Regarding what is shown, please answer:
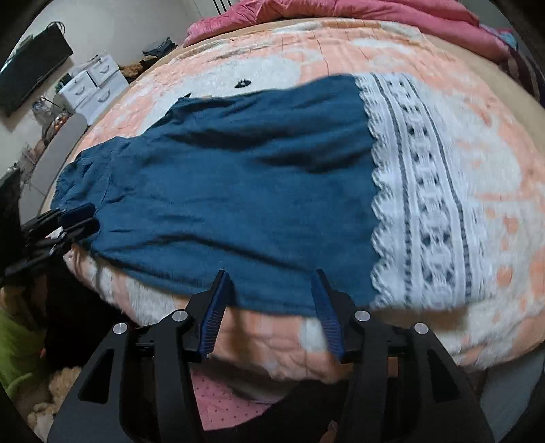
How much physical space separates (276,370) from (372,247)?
0.103 metres

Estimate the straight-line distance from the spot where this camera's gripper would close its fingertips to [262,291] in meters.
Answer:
0.014

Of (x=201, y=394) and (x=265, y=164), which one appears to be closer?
(x=265, y=164)

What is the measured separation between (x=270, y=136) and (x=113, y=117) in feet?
1.834

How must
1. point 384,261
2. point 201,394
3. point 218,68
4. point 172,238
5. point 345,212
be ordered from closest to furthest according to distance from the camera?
point 384,261 < point 345,212 < point 172,238 < point 201,394 < point 218,68

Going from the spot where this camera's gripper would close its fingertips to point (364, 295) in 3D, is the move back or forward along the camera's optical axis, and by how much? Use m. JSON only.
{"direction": "back", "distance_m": 0.036}

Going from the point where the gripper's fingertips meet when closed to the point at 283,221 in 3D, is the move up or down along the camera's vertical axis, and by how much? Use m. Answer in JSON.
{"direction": "up", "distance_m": 0.038}

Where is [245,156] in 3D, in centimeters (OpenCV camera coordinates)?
(-2.1, -5.4, 16.1)

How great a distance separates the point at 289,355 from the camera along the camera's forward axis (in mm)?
112

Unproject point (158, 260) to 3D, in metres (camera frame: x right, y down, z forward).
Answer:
(-0.085, 0.028, 0.142)

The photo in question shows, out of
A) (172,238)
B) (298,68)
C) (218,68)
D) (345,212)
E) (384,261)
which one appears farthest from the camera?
(218,68)

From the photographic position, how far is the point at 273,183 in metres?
0.141

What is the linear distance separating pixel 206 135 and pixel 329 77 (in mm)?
124

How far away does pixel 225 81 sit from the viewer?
0.288 m

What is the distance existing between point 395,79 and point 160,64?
1021mm

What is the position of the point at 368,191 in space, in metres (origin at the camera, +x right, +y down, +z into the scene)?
(0.059, -0.020, 0.116)

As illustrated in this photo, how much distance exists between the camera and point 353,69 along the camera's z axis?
0.220 m

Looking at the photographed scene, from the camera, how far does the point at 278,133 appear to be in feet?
0.485

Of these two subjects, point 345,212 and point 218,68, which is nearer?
point 345,212

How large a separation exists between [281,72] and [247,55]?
0.548ft

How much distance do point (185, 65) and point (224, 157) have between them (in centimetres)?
53.0

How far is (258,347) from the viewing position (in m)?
0.119

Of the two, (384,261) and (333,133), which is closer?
(384,261)

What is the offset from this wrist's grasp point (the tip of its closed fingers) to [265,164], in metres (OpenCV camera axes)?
(-0.005, -0.081, 0.021)

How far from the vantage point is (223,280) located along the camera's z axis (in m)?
0.107

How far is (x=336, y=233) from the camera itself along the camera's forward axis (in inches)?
4.41

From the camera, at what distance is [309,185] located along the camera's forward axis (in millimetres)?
131
